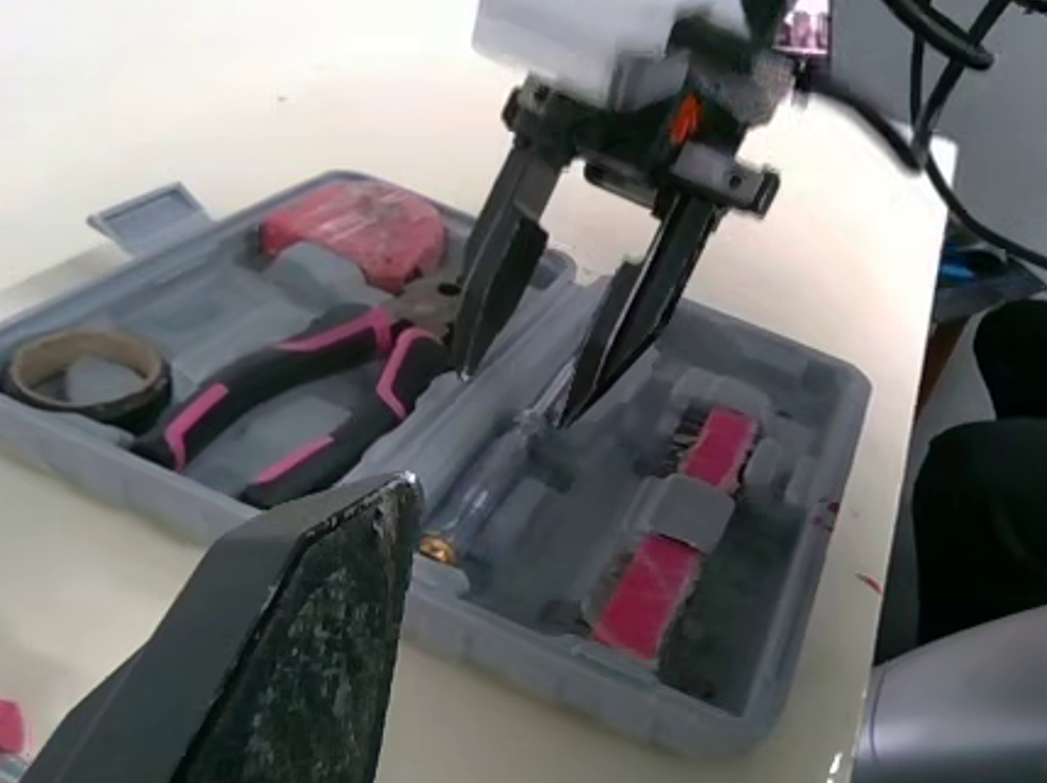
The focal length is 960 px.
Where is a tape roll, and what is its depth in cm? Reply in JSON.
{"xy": [37, 367], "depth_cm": 26.6}
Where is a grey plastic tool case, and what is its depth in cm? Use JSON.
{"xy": [196, 293], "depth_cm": 31.9}
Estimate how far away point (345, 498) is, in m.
0.09
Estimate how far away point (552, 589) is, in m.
0.25
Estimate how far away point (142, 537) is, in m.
0.23
